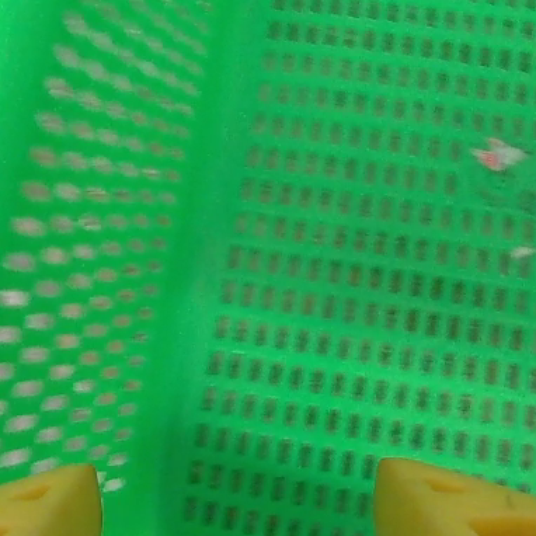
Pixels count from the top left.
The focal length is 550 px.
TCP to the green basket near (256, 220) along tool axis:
10.7 cm
